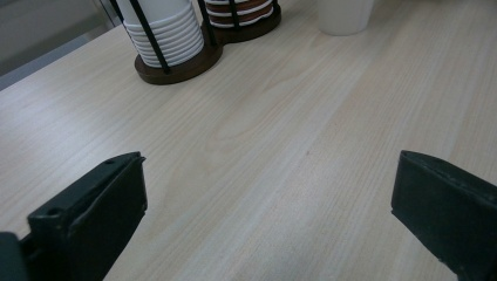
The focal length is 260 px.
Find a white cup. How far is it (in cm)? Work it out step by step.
Position in the image: (342, 14)
Opposite edges: (318, 17), (368, 17)
Size in the image = 368 − 318 = 50 px
True size ≈ 5.2 cm
Depth = focal length × true size / size in the image = 260 × 5.2 / 50 = 27.0 cm
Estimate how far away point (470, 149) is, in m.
0.16
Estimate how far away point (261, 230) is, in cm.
15.2
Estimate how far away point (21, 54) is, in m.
1.21
